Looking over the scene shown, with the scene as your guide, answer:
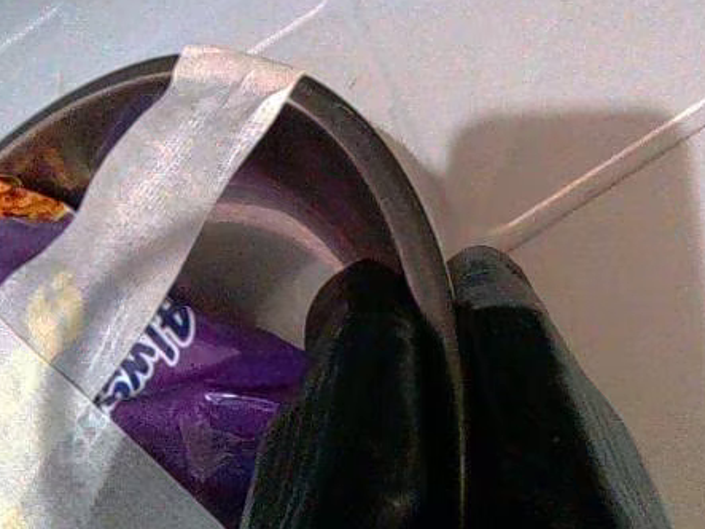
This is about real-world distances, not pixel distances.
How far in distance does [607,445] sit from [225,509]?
64 millimetres

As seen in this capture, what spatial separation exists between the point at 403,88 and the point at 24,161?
3.89 inches

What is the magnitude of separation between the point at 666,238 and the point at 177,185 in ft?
0.32

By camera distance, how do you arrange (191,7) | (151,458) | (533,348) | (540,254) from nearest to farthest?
(533,348)
(151,458)
(540,254)
(191,7)

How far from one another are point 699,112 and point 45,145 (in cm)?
14.8

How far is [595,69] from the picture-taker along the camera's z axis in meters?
0.15

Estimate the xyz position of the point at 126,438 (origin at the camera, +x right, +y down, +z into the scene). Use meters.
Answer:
(-0.038, 0.030, 0.111)

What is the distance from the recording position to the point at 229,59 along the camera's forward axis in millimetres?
123

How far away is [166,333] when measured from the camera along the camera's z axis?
11.7 centimetres

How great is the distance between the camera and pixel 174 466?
10.7cm

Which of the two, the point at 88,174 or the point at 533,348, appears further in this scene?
the point at 88,174

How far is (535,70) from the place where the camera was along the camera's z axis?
0.16 metres

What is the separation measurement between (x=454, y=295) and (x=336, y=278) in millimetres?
18

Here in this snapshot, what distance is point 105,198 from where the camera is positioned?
0.13m

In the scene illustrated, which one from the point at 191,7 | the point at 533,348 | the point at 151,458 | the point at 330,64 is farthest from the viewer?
the point at 191,7

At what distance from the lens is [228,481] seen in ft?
0.34

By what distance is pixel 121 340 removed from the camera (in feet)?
0.39

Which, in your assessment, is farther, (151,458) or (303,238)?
(303,238)

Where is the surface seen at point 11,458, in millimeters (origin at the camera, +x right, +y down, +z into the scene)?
(-60, 34, 116)

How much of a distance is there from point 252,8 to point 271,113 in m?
0.14

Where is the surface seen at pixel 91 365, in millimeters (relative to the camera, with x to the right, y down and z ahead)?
(-47, 18, 118)

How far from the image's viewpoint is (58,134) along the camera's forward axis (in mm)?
147

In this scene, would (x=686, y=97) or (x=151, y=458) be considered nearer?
(x=151, y=458)
